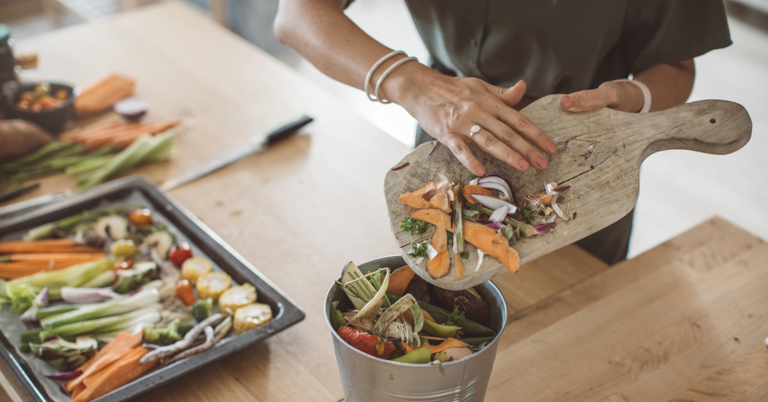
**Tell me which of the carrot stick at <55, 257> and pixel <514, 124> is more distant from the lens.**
carrot stick at <55, 257>

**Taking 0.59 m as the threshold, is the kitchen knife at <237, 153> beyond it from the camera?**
yep

